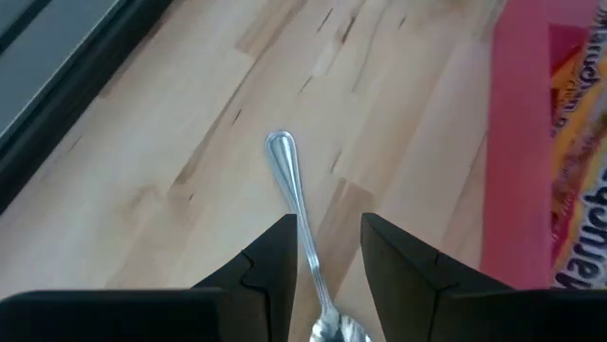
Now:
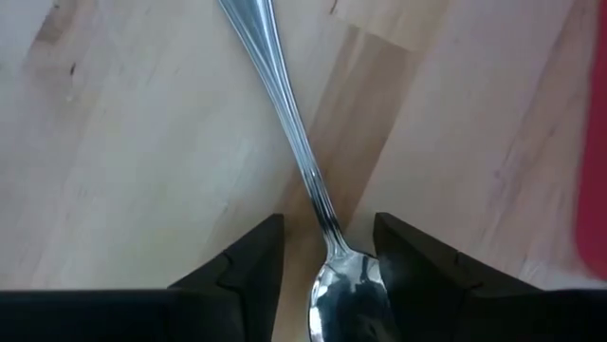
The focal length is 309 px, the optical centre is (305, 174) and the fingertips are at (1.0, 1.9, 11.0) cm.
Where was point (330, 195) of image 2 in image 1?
[325, 277]
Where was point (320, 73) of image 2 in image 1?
[323, 204]
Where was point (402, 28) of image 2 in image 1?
[370, 181]
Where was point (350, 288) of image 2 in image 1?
[331, 333]
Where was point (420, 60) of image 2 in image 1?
[380, 200]
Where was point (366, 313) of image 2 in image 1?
out of view
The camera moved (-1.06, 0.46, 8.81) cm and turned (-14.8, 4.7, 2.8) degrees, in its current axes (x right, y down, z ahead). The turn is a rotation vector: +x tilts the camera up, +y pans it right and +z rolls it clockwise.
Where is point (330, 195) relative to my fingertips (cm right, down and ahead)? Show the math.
In image 1: (325, 277)
Lens distortion: small
Corrected for the turn = (325, 277) rotated by (14.8, -4.7, -2.8) degrees = (302, 193)
Shift in x = 302 - 330 = -28 px
Pixels from centre = 302 - 305 = -3 px
Depth = (focal length · move right - pixels from centre · move ahead) / shift = (309 · (-1.06) - (-3) · 8.81) / (-28) = (-327.54 - (-26.43)) / (-28) = -301.11 / (-28) = 10.8 cm
Right of the camera = (x - centre x) · depth / focal length = (330 - 305) · 10.8 / 309 = 0.9 cm
Down from the camera = (y - centre y) · depth / focal length = (195 - 174) · 10.8 / 309 = 0.7 cm
From the fingertips = (right, down, depth) - fingertips = (0.9, 0.7, 10.8) - (1.0, 1.9, 11.0) = (-0.1, -1.2, -0.2) cm
Between the fingers? maybe
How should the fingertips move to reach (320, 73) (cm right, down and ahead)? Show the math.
In image 1: (323, 204)
Lens distortion: small
Corrected for the turn = (323, 204) rotated by (14.8, -4.7, -2.8) degrees = (297, 123)
Shift in y = 123 - 73 = 50 px
Pixels from centre = 123 - 174 = -51 px
Depth = (focal length · move down - pixels from centre · move ahead) / shift = (309 · 0.46 - (-51) · 8.81) / 50 = (142.14 - (-449.31)) / 50 = 591.45 / 50 = 11.8 cm
Right of the camera = (x - centre x) · depth / focal length = (320 - 305) · 11.8 / 309 = 0.6 cm
Down from the camera = (y - centre y) · depth / focal length = (73 - 174) · 11.8 / 309 = -3.9 cm
From the fingertips = (right, down, depth) - fingertips = (0.6, -3.9, 11.8) - (1.0, 1.9, 11.0) = (-0.4, -5.8, 0.8) cm
Between the fingers? no
